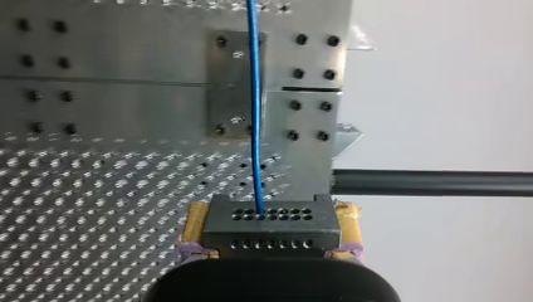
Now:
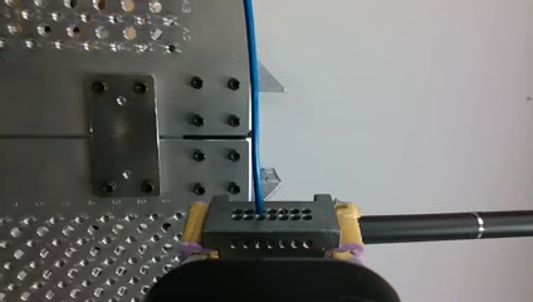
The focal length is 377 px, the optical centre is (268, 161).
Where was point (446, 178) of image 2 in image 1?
[512, 141]
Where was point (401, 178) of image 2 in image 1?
[470, 138]
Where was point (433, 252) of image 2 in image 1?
[493, 209]
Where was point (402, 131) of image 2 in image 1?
[476, 94]
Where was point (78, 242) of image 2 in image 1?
[189, 176]
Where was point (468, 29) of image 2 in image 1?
out of view
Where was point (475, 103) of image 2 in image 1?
out of view
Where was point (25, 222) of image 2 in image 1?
[149, 156]
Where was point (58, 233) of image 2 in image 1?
[174, 168]
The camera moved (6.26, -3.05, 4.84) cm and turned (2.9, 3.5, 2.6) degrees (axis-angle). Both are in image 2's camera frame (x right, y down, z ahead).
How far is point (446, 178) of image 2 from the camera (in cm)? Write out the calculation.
In image 1: (512, 141)
Lens distortion: small
With the camera's turn undone = (512, 141) rotated by (-2.9, -3.5, -2.6) degrees = (479, 150)
Parallax in x = 479 - 446 = 33 px
Pixels from centre = 479 - 268 = 211 px
Depth = (focal length * move right - pixels from centre * move ahead) / parallax = (377 * 6.26 - 211 * 4.84) / 33 = (2360.02 - 1021.24) / 33 = 1338.78 / 33 = 40.6 cm
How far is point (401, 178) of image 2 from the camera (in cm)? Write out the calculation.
In image 1: (470, 138)
Lens distortion: small
With the camera's turn undone = (470, 138) rotated by (-2.9, -3.5, -2.6) degrees = (440, 149)
Parallax in x = 440 - 401 = 39 px
Pixels from centre = 440 - 268 = 172 px
Depth = (focal length * move right - pixels from centre * move ahead) / parallax = (377 * 6.26 - 172 * 4.84) / 39 = (2360.02 - 832.48) / 39 = 1527.54 / 39 = 39.2 cm
